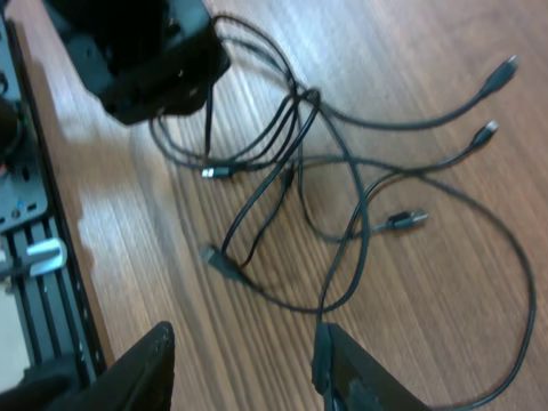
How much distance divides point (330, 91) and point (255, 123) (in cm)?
7.6

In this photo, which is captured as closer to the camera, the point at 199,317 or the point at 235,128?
the point at 199,317

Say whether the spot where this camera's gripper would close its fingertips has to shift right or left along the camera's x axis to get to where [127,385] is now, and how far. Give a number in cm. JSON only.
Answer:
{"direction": "left", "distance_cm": 1.8}

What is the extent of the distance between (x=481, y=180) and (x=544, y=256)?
0.247ft

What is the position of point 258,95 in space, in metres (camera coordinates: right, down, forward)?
(-0.015, -0.106, 0.356)

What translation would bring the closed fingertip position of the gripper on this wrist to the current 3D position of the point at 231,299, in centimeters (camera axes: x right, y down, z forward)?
(-3.2, 4.9, 23.2)

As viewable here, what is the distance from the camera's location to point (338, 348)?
3.12 inches

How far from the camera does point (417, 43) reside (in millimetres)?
349

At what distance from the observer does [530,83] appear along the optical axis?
1.092 ft

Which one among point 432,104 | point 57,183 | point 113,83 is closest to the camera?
point 113,83

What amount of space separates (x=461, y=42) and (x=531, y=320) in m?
0.244

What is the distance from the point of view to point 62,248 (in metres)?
0.333

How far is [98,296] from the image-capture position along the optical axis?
33.9cm

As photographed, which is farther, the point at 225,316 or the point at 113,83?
the point at 225,316

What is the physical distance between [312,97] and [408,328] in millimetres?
218

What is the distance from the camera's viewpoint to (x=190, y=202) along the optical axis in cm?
34.5

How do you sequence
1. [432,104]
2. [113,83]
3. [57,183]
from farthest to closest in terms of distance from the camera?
[57,183] → [432,104] → [113,83]

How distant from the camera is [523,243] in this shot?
0.311m

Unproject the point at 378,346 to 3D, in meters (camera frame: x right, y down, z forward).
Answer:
(0.085, 0.115, 0.308)

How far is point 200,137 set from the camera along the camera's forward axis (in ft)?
1.165

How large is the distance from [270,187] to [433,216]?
14.2 centimetres

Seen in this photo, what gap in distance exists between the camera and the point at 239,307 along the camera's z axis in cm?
32.5

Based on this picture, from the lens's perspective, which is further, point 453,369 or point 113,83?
point 453,369

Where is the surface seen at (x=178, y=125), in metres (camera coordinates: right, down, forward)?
(-0.094, -0.079, 0.360)

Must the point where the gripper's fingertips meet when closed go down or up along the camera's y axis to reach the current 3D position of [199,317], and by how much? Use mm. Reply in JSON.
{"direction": "down", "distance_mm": 66}

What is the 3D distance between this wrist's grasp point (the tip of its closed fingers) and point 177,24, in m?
0.137

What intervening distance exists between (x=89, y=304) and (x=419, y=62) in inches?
15.00
